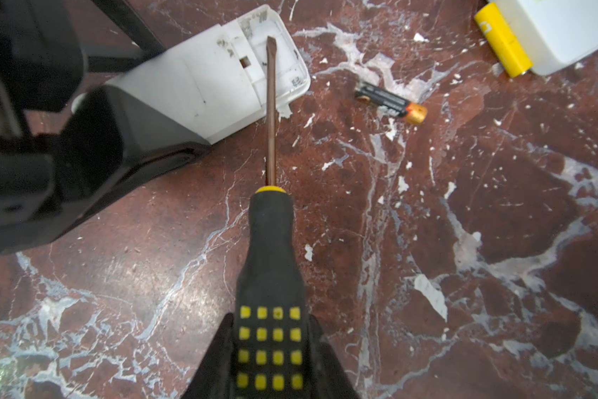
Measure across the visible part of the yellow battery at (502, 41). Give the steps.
Actual size ~ 4.3 cm
Opposite edges: (482, 8), (523, 73)
Size in the image = sqrt((523 - 482)**2 + (73 - 8)**2) = 77 px
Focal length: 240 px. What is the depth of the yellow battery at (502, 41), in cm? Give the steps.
Depth = focal length * actual size / size in the image = 240 * 4.3 / 77 = 13.4 cm
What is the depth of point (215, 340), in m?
0.07
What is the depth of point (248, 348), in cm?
6.7
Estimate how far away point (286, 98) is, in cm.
14.2
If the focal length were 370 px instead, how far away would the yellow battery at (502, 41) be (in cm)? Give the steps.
Depth = focal length * actual size / size in the image = 370 * 4.3 / 77 = 20.7 cm
